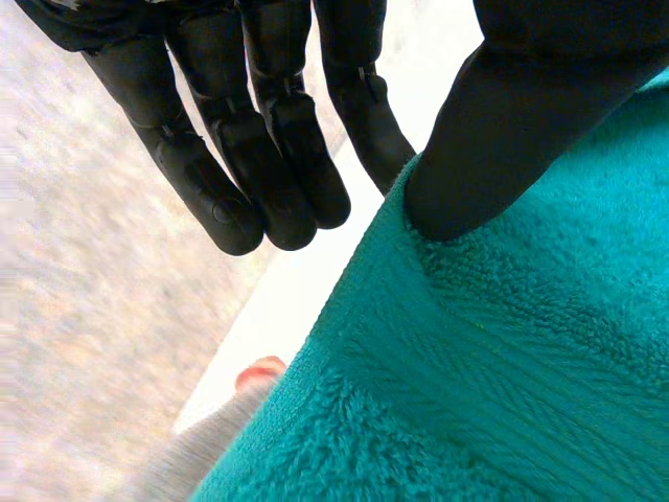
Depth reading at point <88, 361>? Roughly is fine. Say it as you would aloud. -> Nineteen inches.
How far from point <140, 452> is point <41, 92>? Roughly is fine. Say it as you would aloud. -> Seventeen inches.
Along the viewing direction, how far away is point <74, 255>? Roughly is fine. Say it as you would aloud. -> Eighteen inches.
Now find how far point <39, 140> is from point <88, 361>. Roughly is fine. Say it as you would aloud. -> Ten inches.
